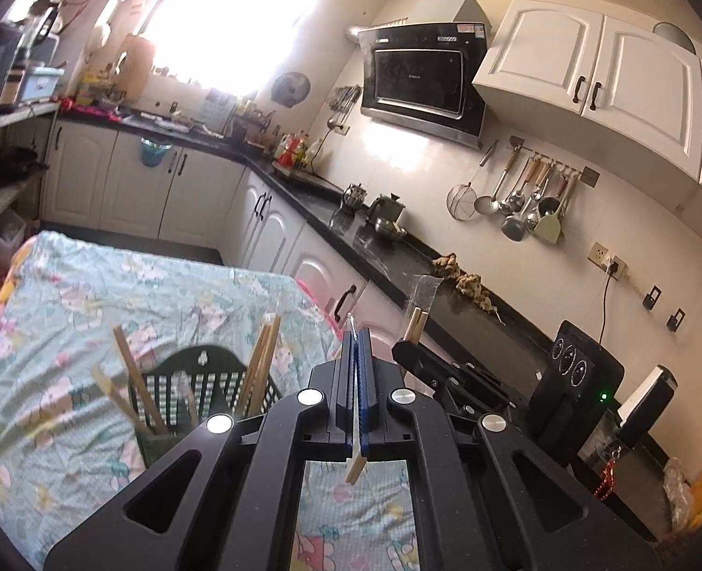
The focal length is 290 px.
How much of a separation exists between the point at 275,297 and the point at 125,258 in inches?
15.29

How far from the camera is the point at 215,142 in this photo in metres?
1.451

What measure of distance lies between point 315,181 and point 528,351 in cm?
127.5

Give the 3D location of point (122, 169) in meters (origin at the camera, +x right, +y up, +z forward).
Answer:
(-1.215, 0.598, 1.073)

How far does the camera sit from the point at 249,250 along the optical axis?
136.8 centimetres

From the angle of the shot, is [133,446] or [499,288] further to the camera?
[499,288]

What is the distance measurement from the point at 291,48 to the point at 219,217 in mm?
1407

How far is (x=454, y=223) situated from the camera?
3.892 feet

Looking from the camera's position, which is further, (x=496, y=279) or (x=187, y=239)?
(x=187, y=239)

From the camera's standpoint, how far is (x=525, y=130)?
0.921 meters

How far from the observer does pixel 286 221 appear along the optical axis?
112.5 centimetres

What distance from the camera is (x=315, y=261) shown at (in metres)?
0.959

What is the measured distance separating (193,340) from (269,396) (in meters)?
0.220

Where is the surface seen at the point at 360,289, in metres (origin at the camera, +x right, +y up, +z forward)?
(0.025, -0.012, 0.800)

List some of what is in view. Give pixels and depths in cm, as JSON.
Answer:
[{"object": "green basket", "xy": [202, 387], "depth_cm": 28.9}]

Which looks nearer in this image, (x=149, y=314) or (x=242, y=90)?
(x=149, y=314)

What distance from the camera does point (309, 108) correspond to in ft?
6.409

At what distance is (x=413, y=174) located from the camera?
135.8 centimetres
